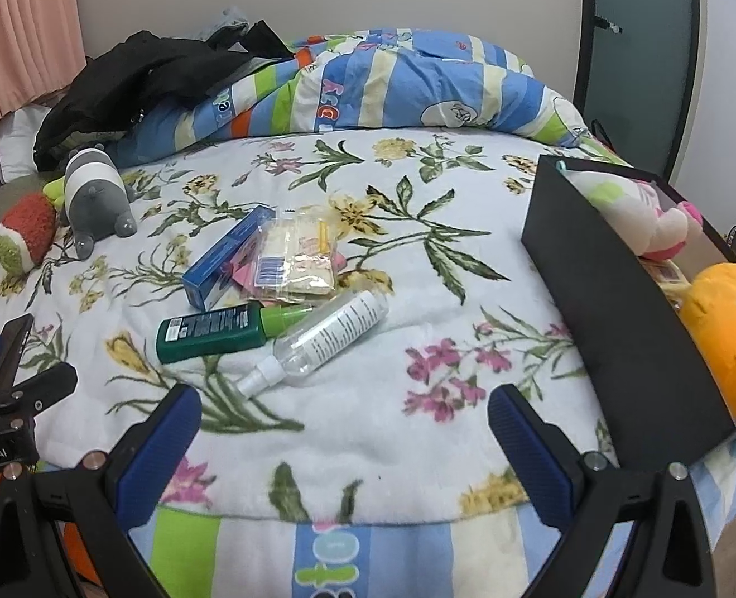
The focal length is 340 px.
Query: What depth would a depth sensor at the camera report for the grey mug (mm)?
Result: Not visible
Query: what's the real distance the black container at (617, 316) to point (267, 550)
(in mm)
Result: 299 millimetres
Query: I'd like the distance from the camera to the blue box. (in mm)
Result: 329 millimetres
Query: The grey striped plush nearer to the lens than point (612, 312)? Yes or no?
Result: No
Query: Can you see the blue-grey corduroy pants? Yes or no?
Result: No
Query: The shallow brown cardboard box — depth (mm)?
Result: No shallow brown cardboard box in view
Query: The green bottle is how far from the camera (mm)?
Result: 277 millimetres
